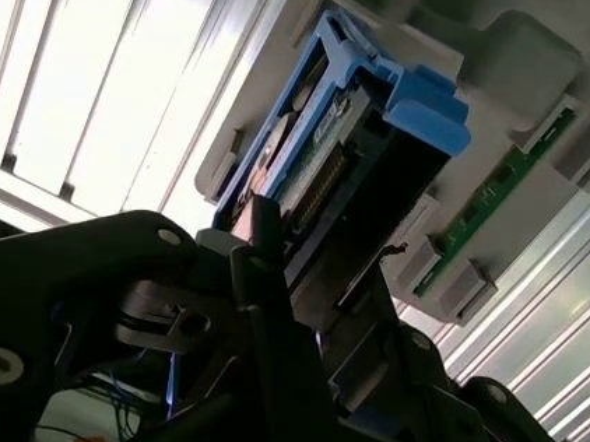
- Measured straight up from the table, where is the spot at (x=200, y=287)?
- The spot at (x=200, y=287) is 24.2 cm above the table.
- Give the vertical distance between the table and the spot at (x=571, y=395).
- Relative to the table, the height of the spot at (x=571, y=395) is 0.0 cm.
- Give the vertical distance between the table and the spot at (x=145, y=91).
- Measured up from the table, the spot at (x=145, y=91) is at 0.0 cm.
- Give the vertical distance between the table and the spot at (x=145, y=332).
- Measured up from the table, the spot at (x=145, y=332) is at 25.0 cm.
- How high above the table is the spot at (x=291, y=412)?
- Measured up from the table, the spot at (x=291, y=412) is at 27.6 cm.
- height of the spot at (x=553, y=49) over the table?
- Relative to the table, the height of the spot at (x=553, y=49) is 14.4 cm.
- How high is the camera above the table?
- The camera is 33.5 cm above the table.
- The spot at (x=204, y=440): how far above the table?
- Relative to the table, the height of the spot at (x=204, y=440) is 28.1 cm.
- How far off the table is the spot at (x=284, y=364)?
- The spot at (x=284, y=364) is 26.5 cm above the table.
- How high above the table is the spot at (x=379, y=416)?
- The spot at (x=379, y=416) is 25.0 cm above the table.
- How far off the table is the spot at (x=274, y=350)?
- Measured up from the table, the spot at (x=274, y=350) is at 26.3 cm.
